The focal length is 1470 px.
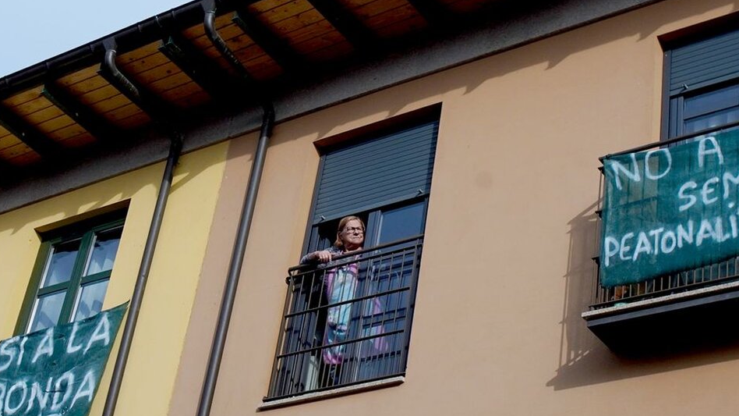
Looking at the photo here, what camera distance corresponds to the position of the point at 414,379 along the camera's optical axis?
10738 millimetres

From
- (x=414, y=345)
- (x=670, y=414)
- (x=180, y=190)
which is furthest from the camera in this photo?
(x=180, y=190)

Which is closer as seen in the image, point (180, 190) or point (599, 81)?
point (599, 81)

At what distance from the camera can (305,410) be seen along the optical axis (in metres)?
11.2

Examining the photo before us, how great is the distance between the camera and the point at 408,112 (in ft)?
41.4

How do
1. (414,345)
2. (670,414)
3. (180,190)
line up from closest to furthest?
(670,414)
(414,345)
(180,190)

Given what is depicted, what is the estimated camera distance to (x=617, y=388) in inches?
379

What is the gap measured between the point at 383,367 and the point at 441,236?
1117mm

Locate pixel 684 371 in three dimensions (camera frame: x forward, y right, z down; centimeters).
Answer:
(939, 202, 105)

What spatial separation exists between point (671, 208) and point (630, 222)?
0.30 metres

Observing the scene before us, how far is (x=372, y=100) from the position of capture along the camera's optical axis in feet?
42.6

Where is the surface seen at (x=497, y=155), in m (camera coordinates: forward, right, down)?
(11.62, 1.01, -0.41)

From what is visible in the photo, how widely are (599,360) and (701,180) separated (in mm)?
1388

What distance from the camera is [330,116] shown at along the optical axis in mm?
13234

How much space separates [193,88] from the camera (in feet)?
45.9

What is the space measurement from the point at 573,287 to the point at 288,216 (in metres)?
3.31

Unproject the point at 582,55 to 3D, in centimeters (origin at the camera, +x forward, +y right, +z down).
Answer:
(1168, 169, -121)

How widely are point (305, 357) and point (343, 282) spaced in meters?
0.67

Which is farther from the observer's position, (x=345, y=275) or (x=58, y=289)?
(x=58, y=289)

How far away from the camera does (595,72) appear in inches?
452

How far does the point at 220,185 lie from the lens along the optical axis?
13515mm

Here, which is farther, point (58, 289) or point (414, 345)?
point (58, 289)

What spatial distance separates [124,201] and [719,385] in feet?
22.5
